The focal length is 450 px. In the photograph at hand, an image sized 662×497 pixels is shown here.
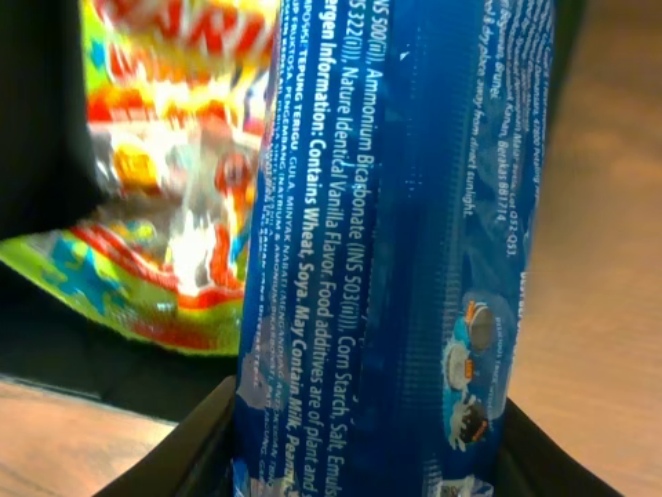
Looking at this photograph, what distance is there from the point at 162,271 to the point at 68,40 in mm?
109

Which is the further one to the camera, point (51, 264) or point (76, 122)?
point (76, 122)

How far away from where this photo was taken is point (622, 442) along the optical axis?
0.658 feet

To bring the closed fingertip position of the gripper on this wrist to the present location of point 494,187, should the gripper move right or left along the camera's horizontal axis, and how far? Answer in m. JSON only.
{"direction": "right", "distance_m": 0.019}

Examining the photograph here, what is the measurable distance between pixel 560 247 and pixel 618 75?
0.069 m

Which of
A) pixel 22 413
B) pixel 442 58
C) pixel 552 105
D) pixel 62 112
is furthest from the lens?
pixel 22 413

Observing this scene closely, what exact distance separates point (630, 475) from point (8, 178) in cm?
30.3

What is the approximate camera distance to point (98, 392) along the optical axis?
0.156 metres

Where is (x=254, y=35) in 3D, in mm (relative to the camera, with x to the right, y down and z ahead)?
(-28, -78, 163)

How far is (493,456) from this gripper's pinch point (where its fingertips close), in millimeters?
38

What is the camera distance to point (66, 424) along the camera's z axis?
267 mm

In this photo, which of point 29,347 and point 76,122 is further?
point 76,122

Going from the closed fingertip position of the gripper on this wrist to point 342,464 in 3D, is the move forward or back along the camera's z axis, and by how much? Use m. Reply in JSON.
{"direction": "back", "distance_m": 0.035}

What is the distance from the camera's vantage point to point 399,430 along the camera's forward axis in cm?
5.8

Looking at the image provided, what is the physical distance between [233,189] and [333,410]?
122mm

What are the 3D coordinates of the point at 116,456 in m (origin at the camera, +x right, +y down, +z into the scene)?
(-0.125, 0.122, 0.266)

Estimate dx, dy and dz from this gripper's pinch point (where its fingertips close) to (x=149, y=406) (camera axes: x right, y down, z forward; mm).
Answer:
(-65, 19, 58)

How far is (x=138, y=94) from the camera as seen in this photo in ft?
0.574

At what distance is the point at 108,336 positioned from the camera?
0.615 feet

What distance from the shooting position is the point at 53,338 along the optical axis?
18.1 cm

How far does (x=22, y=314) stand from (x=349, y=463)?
7.28 inches

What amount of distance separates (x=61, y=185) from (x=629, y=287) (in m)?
0.254

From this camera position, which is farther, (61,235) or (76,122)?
(76,122)

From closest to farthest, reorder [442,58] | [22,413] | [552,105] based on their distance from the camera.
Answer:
[442,58]
[552,105]
[22,413]

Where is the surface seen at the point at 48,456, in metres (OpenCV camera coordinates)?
(-0.171, 0.126, 0.277)

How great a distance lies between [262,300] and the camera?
0.208 ft

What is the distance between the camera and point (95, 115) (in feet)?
0.609
